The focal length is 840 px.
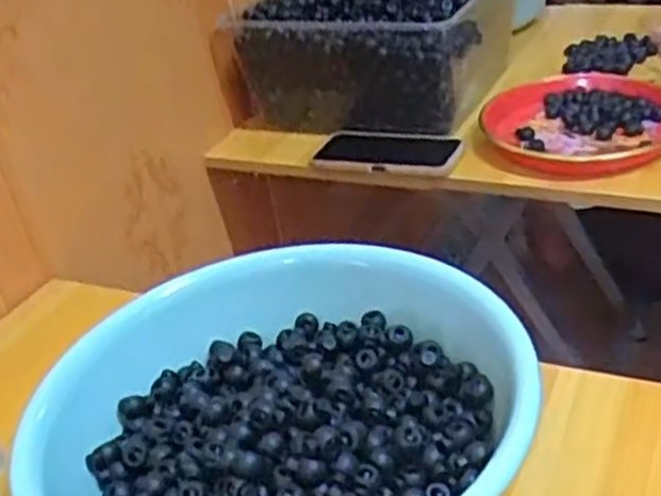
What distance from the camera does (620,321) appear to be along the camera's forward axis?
1.306 meters

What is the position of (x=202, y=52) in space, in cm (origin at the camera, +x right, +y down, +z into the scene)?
(-14.4, -22.2, 97.0)

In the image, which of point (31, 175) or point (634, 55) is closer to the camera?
point (31, 175)

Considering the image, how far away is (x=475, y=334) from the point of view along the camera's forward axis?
1.838 feet

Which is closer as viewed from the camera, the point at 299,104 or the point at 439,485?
the point at 439,485

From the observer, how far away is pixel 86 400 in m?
0.543

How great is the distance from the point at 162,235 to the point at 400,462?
55.0cm

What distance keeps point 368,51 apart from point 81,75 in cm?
29.0

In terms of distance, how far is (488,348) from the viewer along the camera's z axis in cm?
55.0

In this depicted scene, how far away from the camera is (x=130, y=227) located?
35.91 inches

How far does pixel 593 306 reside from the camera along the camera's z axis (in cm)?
131.7

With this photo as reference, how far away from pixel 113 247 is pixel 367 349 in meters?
0.412

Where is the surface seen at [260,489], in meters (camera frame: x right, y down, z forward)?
(-0.038, 0.132, 0.461)

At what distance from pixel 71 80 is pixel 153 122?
0.129m

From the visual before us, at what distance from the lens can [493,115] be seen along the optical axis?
0.917 m

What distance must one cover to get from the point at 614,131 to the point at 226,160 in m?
0.441

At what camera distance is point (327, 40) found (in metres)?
0.903

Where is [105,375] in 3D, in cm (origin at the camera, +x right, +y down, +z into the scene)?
(-14.7, 8.4, 56.2)

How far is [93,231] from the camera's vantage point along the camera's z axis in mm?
867

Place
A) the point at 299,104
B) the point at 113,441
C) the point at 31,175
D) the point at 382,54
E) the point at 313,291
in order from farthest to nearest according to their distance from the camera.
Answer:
1. the point at 299,104
2. the point at 382,54
3. the point at 31,175
4. the point at 313,291
5. the point at 113,441

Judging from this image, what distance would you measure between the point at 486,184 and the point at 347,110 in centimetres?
19.7

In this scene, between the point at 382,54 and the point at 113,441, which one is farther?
the point at 382,54

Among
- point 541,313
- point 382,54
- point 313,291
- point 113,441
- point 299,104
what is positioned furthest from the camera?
point 541,313
